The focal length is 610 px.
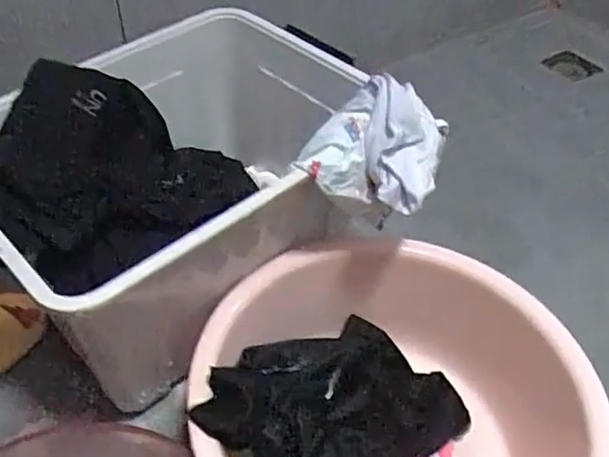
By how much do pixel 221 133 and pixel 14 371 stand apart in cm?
44.9

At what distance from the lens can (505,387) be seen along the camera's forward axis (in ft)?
2.41

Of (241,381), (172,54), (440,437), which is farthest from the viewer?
(172,54)

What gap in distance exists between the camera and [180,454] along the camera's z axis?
579mm

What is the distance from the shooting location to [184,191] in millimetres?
808

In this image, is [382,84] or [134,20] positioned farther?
[134,20]

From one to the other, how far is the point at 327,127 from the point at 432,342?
1.082 feet

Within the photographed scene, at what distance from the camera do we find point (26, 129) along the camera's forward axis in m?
0.69

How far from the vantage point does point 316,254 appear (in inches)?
28.27

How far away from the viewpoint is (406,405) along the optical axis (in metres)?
0.66

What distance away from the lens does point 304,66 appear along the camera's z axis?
77.7 cm

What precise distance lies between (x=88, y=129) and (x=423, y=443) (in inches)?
20.47

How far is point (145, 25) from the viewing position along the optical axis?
39.79 inches

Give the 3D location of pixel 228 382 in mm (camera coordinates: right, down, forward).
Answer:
(-75, 150, 592)

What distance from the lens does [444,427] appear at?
2.183ft

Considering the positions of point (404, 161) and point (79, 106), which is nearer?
point (404, 161)

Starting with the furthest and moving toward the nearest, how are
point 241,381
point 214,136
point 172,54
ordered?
point 214,136
point 172,54
point 241,381

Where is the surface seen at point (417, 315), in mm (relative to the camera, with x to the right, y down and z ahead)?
(144, 112, 805)

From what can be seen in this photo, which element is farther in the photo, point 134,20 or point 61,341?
point 134,20

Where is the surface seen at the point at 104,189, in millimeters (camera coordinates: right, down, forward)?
(-251, -48, 745)

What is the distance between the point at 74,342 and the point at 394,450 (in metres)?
0.39

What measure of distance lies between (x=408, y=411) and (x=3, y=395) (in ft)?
1.58

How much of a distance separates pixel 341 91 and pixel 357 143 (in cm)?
15.4
